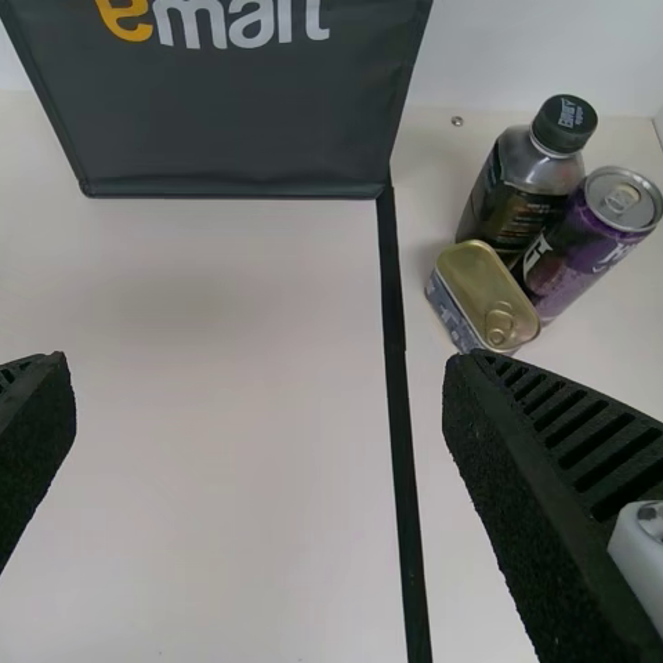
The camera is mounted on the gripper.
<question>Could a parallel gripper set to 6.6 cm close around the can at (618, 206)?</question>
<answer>yes</answer>
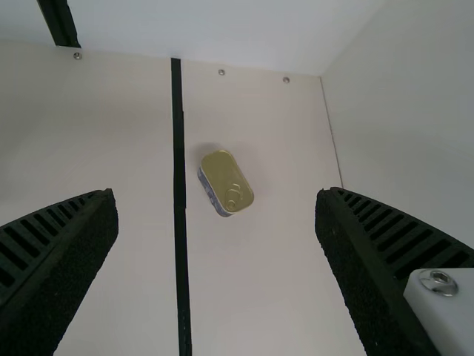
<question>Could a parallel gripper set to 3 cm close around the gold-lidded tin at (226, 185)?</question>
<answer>no</answer>
